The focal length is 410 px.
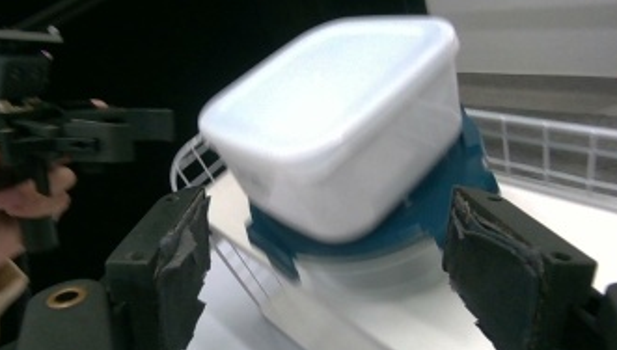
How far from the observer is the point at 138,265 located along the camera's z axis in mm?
67

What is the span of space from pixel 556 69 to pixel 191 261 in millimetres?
1988

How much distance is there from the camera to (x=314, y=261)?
0.739 ft

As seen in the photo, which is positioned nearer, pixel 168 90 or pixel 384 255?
pixel 384 255

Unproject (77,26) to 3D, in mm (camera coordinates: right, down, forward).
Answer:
(-583, -374, 1010)

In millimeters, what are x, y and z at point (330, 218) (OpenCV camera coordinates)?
(11, 22, 207)

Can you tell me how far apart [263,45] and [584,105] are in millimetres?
1260

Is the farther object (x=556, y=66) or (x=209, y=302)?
(x=556, y=66)

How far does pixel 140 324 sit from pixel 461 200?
74 mm

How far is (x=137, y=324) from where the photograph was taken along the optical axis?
0.230ft

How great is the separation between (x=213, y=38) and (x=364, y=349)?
1.077 m

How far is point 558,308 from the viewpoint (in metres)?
0.071

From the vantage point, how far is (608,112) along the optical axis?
154.7 centimetres

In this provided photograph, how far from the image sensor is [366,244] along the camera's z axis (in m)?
0.214

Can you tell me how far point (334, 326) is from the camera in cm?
46.6

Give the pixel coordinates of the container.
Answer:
(338,123)

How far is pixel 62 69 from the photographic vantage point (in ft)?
3.338

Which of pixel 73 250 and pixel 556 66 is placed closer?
pixel 73 250
